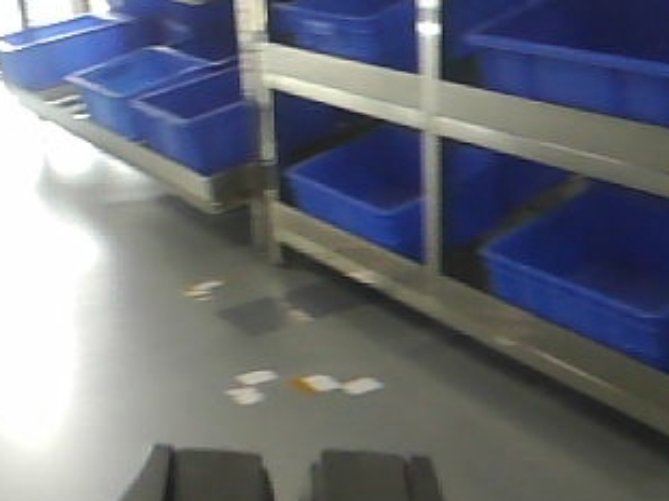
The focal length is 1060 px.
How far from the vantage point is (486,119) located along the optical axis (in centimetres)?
198.4

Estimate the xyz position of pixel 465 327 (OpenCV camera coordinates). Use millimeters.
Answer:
(259, 153, 2137)

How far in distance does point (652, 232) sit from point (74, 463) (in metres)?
1.176

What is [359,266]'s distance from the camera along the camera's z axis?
239.8 cm

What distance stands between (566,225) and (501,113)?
13.00 inches

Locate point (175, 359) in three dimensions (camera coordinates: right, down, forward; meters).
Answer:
(-0.330, 0.228, 2.199)

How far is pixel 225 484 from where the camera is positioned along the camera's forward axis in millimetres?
107

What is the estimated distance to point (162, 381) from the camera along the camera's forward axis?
6.956 ft

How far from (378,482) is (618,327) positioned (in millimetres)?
1812

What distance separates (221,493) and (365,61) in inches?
88.90

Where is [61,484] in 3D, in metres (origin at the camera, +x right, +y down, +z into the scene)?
(-0.462, 0.397, 1.769)

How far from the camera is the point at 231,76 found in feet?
9.621

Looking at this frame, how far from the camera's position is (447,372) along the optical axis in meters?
2.125

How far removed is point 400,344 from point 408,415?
0.284 m

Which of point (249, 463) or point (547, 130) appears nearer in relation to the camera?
point (249, 463)

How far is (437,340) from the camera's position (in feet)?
7.401

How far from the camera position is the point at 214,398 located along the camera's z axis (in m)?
2.049

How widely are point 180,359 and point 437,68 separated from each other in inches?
30.82

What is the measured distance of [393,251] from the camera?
2.309 metres
